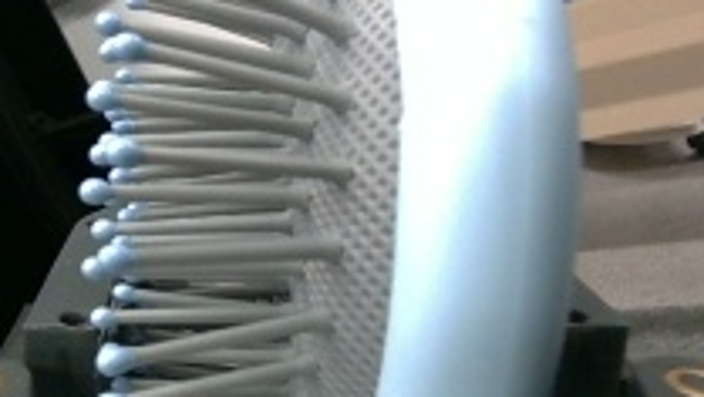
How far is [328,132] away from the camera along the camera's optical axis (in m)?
0.079

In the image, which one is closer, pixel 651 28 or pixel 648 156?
pixel 651 28

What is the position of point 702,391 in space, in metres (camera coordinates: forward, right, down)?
(0.078, 0.034, 0.019)

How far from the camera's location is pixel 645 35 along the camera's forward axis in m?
1.274

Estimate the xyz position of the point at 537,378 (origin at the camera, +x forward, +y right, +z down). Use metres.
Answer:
(0.065, 0.015, 0.015)

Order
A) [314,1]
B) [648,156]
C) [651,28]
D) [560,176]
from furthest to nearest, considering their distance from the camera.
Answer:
[648,156], [651,28], [314,1], [560,176]

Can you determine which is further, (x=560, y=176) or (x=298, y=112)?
(x=298, y=112)

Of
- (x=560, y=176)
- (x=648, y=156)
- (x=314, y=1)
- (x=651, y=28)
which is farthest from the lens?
(x=648, y=156)

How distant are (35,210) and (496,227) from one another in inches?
61.03

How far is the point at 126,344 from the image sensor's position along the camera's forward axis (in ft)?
0.257

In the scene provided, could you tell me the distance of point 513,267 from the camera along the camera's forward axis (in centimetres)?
6.2

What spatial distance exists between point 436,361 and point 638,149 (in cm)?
202.2

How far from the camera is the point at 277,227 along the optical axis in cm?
8.0

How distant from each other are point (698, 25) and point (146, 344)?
1.319 metres

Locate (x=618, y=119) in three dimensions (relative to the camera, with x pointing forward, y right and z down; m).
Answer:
(1.376, 0.454, -0.137)

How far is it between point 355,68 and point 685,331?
1.442 meters

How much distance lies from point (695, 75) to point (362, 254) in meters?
1.353

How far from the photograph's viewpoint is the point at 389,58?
0.071 metres

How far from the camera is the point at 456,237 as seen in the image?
0.205ft

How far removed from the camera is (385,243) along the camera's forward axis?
68 millimetres

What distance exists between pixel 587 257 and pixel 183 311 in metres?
1.659

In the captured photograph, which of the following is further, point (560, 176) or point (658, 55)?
point (658, 55)

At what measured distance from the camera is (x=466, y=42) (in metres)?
0.064
